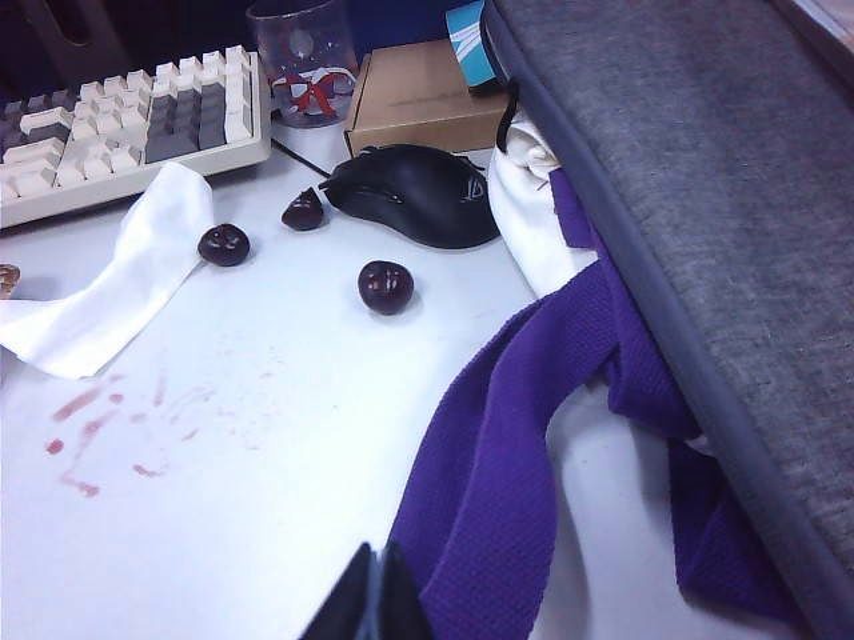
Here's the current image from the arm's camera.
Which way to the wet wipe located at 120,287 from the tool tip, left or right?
From the hand's current position, the wet wipe located at 120,287 is to the left.
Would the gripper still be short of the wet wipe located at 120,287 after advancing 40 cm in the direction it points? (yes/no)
No
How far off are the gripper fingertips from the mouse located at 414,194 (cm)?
Right now, the mouse located at 414,194 is 28.3 cm from the gripper tips.
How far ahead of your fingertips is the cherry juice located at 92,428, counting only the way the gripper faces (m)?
Ignoring sideways offset, the cherry juice located at 92,428 is ahead of the fingertips along the gripper's axis by 0.153 m.
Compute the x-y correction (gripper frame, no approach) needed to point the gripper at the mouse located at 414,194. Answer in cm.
The in-plane displacement from the gripper axis to the mouse located at 414,194 amounts to 0.9 cm to the left and 4.2 cm down.
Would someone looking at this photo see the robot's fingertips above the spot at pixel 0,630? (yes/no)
Yes.
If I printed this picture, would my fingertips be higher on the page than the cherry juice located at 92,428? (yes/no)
No.
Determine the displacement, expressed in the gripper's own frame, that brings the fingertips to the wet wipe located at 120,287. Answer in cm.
Measured from the fingertips in the gripper's frame, the wet wipe located at 120,287 lies 18.0 cm to the left, 8.9 cm down and 24.7 cm forward.
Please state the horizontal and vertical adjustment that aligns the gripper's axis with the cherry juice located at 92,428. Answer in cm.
The alignment correction needed for the cherry juice located at 92,428 in the end effector's frame is 15.6 cm to the left and 11.3 cm down.
